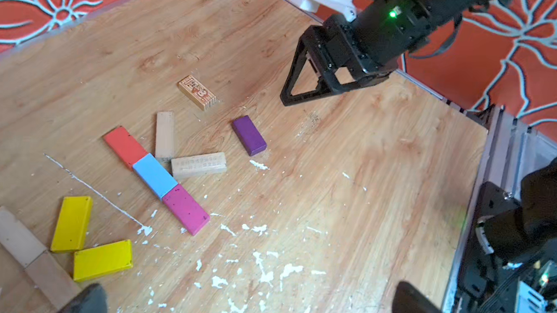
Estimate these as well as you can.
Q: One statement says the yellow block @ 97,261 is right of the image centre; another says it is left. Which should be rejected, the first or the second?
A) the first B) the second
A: A
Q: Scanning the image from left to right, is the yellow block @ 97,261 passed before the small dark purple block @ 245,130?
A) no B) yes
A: B
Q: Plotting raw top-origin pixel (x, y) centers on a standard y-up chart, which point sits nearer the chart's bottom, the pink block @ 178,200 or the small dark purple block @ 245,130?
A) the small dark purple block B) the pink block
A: A
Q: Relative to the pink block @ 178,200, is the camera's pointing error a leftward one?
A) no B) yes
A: A
